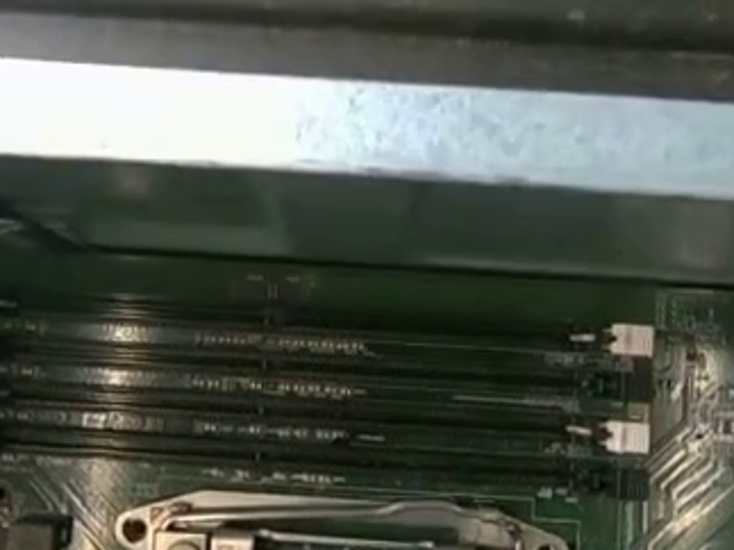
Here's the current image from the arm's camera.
Find the distance between point (485, 53) and the camera. Roughly is fine.

About 6 cm.

How far from the camera would you say point (730, 396) is? Roughly is fine.

About 21 cm.

Estimate the distance that separates point (730, 396) and point (276, 505). Roughly is fine.

About 11 cm.

Pick the nearer of point (596, 73) and point (644, 310).

Point (596, 73).

